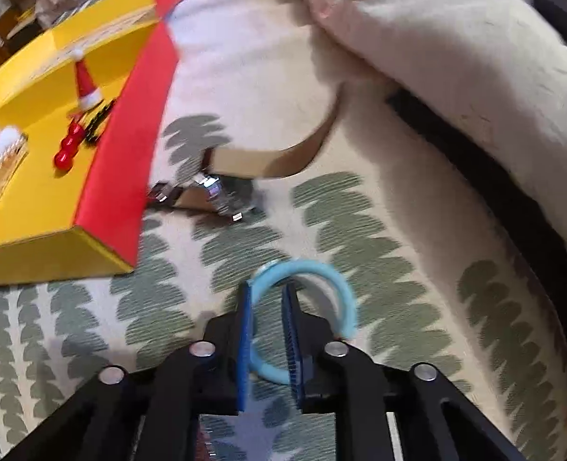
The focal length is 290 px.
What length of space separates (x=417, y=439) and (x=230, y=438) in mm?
114

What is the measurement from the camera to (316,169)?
0.191 m

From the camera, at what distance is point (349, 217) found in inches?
6.94

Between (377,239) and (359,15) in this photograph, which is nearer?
(377,239)

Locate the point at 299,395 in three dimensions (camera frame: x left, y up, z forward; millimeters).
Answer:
(-5, -44, 70)

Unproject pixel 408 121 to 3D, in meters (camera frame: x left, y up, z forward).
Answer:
(-0.103, 0.087, 0.213)

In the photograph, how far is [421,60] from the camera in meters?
0.157

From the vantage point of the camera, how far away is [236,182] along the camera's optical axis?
6.48 inches

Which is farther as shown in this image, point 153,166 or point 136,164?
point 153,166

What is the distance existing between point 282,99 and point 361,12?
0.342 feet

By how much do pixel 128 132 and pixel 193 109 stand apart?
0.078 metres

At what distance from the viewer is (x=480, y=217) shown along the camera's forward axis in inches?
6.95

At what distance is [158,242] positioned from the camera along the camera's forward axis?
17.1 centimetres

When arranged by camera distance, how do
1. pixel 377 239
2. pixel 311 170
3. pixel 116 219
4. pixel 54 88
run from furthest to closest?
1. pixel 54 88
2. pixel 311 170
3. pixel 377 239
4. pixel 116 219

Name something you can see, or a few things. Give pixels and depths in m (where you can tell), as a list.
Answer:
- rumpled duvet (456, 56): 0.130 m
- metal watch (213, 195): 0.153 m
- light blue ring bracelet (340, 288)

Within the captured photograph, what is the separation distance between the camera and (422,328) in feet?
0.470

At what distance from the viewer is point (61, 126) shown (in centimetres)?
25.4

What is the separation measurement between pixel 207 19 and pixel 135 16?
4.49 inches
